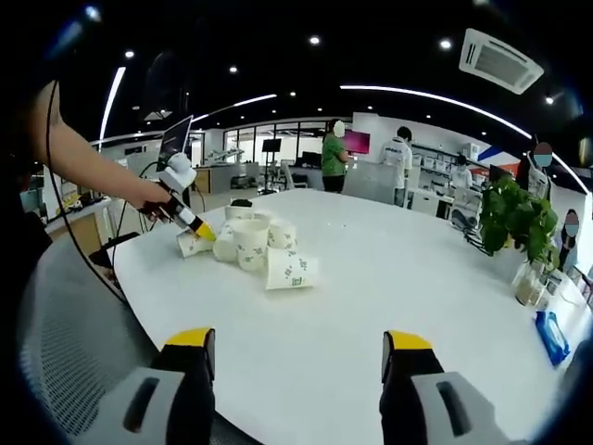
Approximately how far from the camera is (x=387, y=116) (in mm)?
3678

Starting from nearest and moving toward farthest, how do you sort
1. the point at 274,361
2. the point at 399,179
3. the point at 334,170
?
the point at 274,361 → the point at 399,179 → the point at 334,170

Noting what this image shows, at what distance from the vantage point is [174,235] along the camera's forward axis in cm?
49.2

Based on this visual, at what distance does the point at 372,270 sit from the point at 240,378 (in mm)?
326

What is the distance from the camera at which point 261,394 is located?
5.77 inches

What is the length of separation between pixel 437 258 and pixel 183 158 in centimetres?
67.9

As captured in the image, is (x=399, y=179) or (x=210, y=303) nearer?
(x=210, y=303)

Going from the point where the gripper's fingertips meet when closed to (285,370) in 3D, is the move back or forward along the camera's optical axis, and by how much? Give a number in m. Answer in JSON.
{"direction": "forward", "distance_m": 0.051}

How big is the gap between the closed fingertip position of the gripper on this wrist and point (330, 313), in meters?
0.156

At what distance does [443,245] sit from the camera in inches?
21.52

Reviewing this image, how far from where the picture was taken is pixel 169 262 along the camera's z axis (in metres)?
0.359

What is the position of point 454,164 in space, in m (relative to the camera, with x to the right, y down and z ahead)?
(3.823, -1.771, 3.345)

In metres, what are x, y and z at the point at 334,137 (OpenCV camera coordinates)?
(0.428, -1.142, 2.003)

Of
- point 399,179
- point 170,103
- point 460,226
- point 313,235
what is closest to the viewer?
point 313,235

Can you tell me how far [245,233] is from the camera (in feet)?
1.082

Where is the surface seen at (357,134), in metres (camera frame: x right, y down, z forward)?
(0.932, -1.579, 2.614)

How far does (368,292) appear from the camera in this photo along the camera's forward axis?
0.316 meters

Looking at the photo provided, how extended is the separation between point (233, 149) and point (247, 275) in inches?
204.21

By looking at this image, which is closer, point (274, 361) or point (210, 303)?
point (274, 361)

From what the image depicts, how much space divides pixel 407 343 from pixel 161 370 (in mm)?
118

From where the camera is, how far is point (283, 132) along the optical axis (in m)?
4.751

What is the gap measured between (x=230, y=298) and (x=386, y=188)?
1.546 m

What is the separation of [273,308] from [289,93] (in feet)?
14.527

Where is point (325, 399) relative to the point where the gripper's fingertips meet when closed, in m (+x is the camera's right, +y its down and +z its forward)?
(0.018, 0.106, 0.017)

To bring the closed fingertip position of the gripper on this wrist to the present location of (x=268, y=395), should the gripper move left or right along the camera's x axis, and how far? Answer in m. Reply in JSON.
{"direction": "left", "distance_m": 0.039}

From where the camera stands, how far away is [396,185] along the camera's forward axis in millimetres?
1429
